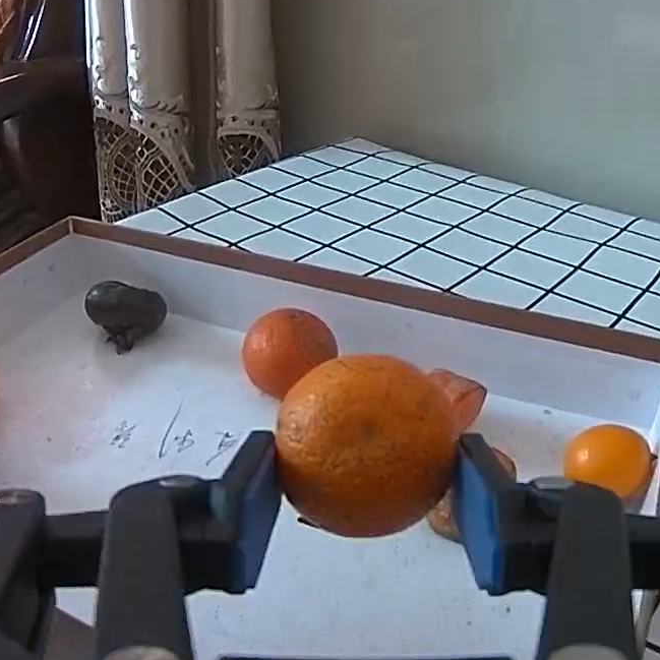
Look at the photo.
Q: Not the length, the width: how wide is the orange @ (365, 435)? I need it in centimeters. Say it as you would aloud.
A: three centimetres
